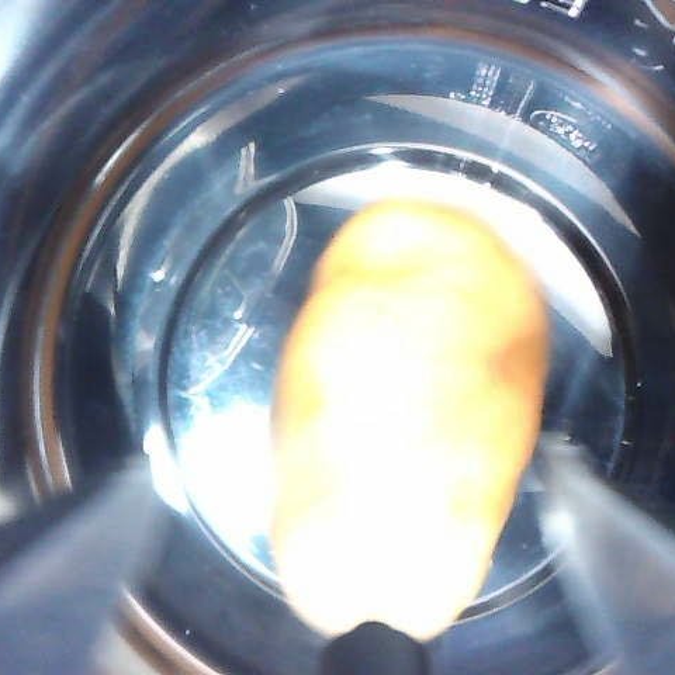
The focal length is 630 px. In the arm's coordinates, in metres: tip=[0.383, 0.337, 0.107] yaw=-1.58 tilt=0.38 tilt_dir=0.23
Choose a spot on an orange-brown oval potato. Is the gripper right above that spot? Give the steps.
Orange-brown oval potato: pixel (415, 362)
Spot straight below the gripper: (365, 457)
Offset right in the picture ≈ 0.011 m
Offset up in the picture ≈ 0.021 m
Picture right, in the arm's axes = (cos(yaw), sin(yaw)) = (cos(-1.58), sin(-1.58)) = (-0.009, -1.000)
Picture up, in the arm's axes = (-sin(yaw), cos(yaw)) = (1.000, -0.009)
Move = offset right × picture right + offset up × picture up = 0.011 × (-0.009, -1.000) + 0.021 × (1.000, -0.009) = (0.021, -0.011) m
Target = tip + move = (0.383, 0.337) + (0.021, -0.011) = (0.404, 0.326) m
Distance to move = √(0.021² + (-0.011)²) = 0.024 m
Lined up (within 0.02 m)? 0.024 ≥ 0.02, so no
